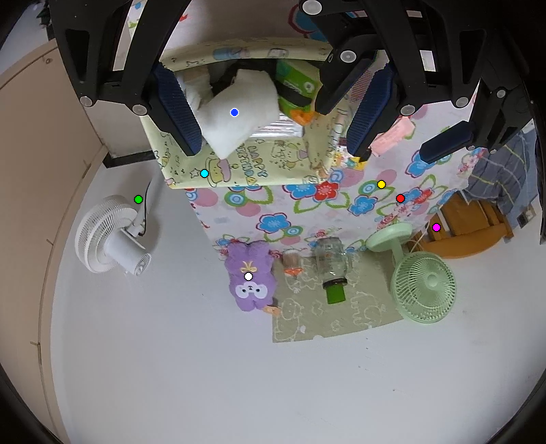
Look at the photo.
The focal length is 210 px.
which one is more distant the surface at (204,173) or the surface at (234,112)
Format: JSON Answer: {"result": "surface at (204,173)"}
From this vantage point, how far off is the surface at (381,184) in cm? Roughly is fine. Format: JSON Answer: {"result_cm": 41}
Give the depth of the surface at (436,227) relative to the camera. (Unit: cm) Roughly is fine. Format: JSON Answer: {"result_cm": 72}
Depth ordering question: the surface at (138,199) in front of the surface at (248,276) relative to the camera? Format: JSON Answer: {"result": false}
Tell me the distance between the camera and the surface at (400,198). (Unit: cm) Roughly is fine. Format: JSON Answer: {"result_cm": 46}
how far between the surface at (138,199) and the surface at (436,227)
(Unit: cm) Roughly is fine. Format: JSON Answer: {"result_cm": 140}
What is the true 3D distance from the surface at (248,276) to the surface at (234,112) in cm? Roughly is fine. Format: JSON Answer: {"result_cm": 45}
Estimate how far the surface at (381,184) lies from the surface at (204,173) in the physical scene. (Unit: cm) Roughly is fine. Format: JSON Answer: {"result_cm": 36}
